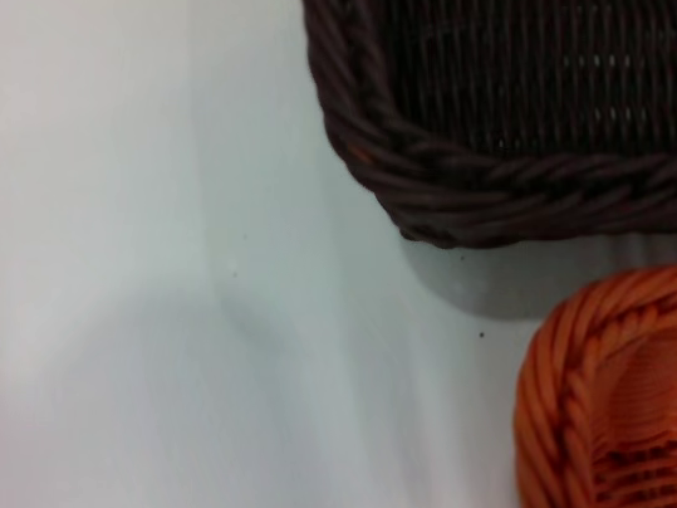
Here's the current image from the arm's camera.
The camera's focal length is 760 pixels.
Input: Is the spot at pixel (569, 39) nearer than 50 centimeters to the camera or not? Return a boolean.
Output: true
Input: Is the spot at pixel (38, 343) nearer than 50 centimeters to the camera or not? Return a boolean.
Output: true
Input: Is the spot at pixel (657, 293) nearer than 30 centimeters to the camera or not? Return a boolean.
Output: true
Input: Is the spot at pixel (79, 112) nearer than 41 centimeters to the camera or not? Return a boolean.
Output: true
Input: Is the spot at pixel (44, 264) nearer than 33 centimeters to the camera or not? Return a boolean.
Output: true
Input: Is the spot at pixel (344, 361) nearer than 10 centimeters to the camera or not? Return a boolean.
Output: false
